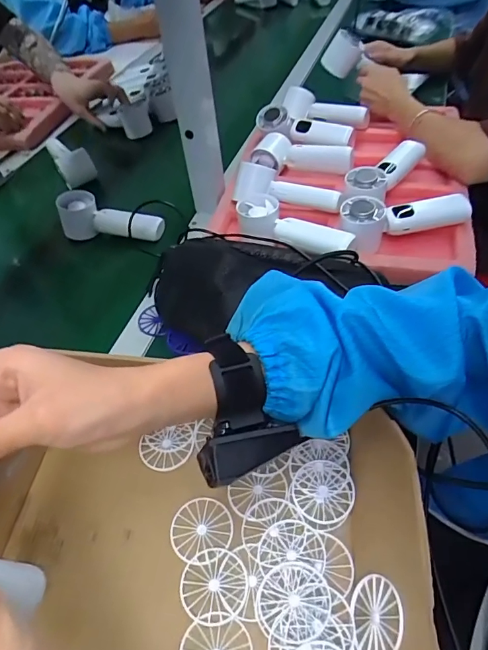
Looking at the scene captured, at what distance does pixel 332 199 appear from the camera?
59.2 cm

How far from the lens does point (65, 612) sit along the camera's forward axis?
12.99 inches

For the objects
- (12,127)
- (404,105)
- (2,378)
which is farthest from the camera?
(12,127)

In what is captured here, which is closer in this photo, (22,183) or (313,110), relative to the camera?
(313,110)

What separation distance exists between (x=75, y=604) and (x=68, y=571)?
2.6 cm

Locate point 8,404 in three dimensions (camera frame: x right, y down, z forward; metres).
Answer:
(-0.137, 0.047, 0.260)

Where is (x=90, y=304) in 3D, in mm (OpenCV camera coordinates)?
(-349, -46, 1013)

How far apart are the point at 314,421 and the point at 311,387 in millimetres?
35

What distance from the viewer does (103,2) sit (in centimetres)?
134.2

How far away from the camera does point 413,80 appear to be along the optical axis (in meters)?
0.918

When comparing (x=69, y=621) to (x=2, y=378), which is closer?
(x=2, y=378)

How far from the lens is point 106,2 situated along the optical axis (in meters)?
1.347

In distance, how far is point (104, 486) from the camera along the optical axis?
0.391 m

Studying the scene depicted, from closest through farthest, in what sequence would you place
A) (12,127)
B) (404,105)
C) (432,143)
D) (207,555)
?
(207,555), (432,143), (404,105), (12,127)

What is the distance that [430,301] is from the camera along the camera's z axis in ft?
1.035

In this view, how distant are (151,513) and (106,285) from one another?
71.8 centimetres

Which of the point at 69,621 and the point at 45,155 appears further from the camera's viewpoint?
the point at 45,155

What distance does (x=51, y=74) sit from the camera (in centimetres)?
91.3

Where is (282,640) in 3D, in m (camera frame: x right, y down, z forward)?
(0.027, 0.218, 0.306)

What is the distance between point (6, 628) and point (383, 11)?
58.84 inches

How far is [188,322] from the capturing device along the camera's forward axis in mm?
496

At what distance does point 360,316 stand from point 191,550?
22.7 centimetres

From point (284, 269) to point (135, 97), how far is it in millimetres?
701
